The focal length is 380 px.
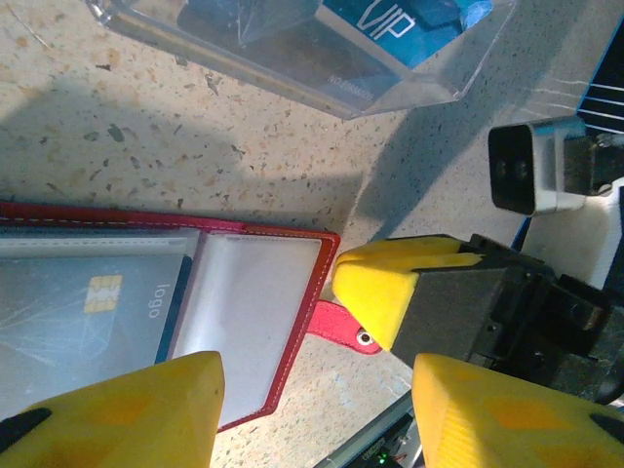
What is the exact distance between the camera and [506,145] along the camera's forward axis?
0.180 metres

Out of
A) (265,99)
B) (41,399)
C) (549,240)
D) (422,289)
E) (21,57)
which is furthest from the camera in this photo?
(549,240)

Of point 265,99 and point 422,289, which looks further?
point 422,289

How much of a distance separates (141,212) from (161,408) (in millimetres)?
65

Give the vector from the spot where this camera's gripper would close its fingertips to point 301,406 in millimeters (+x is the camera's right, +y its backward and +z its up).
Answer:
(-8, -160, -81)

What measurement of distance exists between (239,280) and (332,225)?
6.5cm

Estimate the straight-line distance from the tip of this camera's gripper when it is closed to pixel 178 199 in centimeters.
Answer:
6.8

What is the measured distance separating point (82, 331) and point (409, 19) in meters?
0.131

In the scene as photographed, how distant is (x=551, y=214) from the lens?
16.5cm

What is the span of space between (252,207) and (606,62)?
2.012 ft

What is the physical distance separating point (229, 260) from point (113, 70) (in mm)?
69

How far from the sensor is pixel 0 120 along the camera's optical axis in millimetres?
80

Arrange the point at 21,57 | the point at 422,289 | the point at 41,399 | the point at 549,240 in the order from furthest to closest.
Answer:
1. the point at 549,240
2. the point at 422,289
3. the point at 41,399
4. the point at 21,57

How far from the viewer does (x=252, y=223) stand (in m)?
0.146

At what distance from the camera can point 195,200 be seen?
125mm

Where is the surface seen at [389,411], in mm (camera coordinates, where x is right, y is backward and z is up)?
(89, -433, -205)

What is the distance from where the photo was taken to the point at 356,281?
16.6 centimetres

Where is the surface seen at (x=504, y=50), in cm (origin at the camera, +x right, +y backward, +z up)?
(13.1, -25.6, 12.5)

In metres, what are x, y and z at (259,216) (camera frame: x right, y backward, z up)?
(-0.021, -0.150, 0.007)

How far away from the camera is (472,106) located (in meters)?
0.255

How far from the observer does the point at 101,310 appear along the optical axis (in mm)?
104

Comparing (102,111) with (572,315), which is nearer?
(102,111)

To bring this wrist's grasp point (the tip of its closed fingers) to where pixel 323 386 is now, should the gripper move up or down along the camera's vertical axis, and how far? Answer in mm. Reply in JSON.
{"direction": "down", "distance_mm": 74}

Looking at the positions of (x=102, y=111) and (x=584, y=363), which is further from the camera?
(x=584, y=363)

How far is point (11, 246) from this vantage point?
8.2 cm

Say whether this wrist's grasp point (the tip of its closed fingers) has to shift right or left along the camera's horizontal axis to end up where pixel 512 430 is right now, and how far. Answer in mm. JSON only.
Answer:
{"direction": "right", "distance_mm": 30}
